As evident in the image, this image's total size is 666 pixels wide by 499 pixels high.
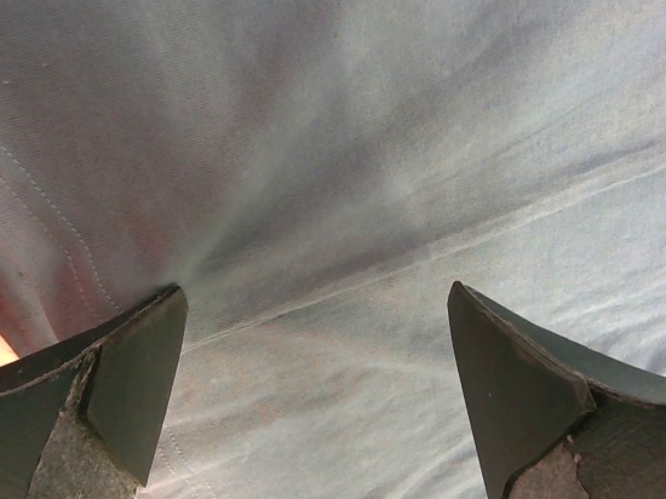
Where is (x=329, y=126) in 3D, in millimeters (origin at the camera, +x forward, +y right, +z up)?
(140, -1, 37)

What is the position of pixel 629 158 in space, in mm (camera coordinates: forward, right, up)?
(169, 105, 32)

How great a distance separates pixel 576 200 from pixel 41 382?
0.564 ft

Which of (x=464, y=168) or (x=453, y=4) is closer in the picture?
(x=453, y=4)

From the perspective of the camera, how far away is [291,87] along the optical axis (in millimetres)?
132

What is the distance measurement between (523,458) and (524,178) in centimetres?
9.9

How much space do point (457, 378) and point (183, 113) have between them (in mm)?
156

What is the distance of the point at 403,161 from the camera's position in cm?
15.1

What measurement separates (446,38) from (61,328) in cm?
15.3

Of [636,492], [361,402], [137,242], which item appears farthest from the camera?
[361,402]

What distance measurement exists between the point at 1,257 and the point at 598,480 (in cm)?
15.8

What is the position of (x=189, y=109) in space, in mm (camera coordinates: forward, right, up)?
(130, -40, 39)

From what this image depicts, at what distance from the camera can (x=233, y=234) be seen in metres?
0.152

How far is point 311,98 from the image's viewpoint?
13.5cm

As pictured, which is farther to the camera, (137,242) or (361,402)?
(361,402)

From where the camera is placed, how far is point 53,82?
119mm

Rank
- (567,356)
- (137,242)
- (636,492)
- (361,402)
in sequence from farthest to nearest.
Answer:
(361,402)
(137,242)
(567,356)
(636,492)

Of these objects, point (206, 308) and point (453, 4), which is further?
point (206, 308)

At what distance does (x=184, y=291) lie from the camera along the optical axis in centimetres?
15.9

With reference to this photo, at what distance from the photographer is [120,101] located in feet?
0.409

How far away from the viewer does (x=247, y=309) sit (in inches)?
6.62

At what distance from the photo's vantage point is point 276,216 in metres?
0.152
